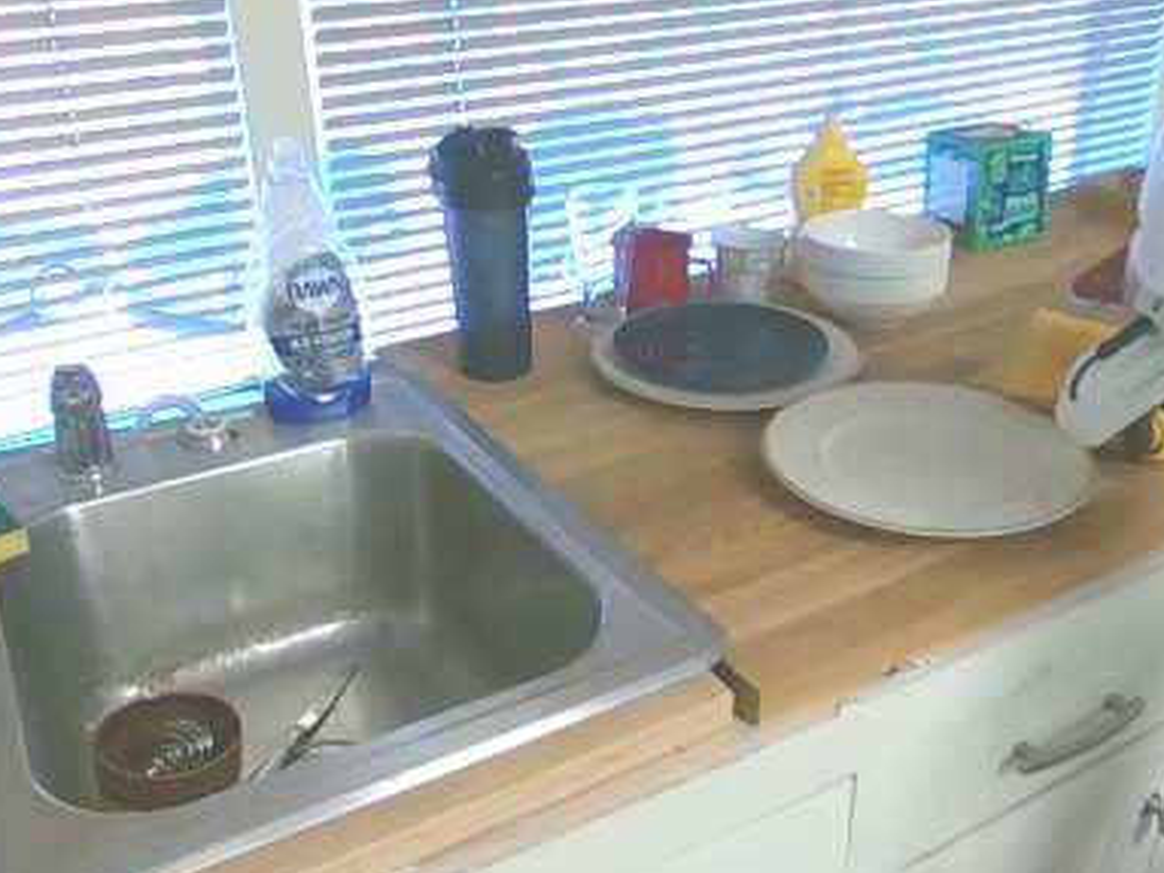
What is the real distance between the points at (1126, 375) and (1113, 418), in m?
0.045
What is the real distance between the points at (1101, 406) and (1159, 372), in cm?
5.8
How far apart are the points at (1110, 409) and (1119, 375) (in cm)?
3.0
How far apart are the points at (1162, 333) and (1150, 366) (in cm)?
2.8
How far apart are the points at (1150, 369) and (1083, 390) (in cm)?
4.8
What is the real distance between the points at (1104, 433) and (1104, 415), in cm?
2.7
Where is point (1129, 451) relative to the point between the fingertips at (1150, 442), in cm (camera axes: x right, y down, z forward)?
-2.7, 0.7, -2.1
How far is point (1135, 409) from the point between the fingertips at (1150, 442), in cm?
12.9
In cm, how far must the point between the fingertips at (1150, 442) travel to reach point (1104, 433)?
13.9
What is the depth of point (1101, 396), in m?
0.827
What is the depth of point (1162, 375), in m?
0.854
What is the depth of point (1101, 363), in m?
0.817
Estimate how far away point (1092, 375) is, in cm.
82.6
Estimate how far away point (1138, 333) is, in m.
0.820
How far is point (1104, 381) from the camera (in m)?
0.824
